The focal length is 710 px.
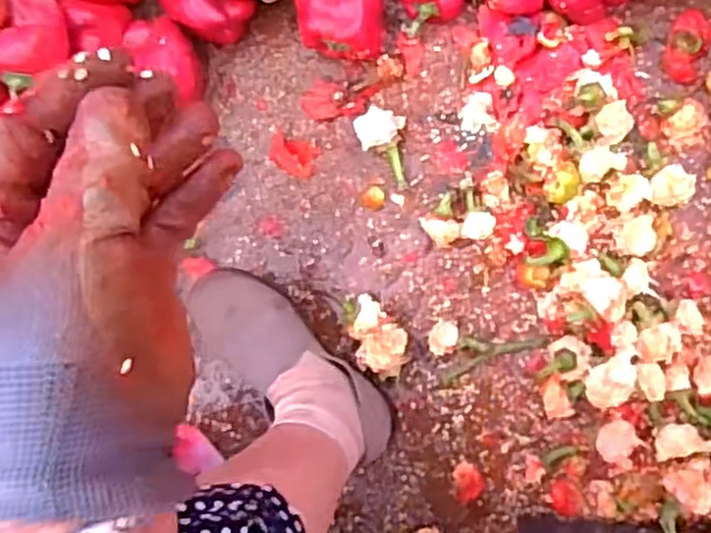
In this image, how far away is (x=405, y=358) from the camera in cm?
73.6

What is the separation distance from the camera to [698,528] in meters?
0.656

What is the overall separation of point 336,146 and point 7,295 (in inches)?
21.31

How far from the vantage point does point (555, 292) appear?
68.7cm

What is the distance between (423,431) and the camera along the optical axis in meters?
0.741

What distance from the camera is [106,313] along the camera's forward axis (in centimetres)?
23.6

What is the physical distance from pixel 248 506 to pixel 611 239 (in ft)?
1.409

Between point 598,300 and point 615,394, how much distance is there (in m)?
0.087

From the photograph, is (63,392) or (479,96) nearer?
(63,392)

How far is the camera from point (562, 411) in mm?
681

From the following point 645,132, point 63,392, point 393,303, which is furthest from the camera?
point 393,303

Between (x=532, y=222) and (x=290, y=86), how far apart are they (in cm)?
30.1

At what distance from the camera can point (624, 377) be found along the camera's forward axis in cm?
63.6

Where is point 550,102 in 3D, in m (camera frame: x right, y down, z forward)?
(0.195, -0.163, 0.672)

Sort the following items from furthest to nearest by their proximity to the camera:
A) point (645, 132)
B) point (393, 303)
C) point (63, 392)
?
point (393, 303) → point (645, 132) → point (63, 392)

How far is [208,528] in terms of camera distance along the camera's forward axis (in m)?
0.394

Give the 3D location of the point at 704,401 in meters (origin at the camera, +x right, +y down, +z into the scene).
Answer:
(0.337, 0.131, 0.655)

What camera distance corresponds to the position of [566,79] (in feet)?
2.195

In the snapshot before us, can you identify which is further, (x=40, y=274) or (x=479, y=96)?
(x=479, y=96)

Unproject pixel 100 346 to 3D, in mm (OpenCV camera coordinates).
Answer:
(-76, 23, 237)

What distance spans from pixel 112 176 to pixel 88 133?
0.017m

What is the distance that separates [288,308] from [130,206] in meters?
0.459

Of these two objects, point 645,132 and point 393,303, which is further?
point 393,303
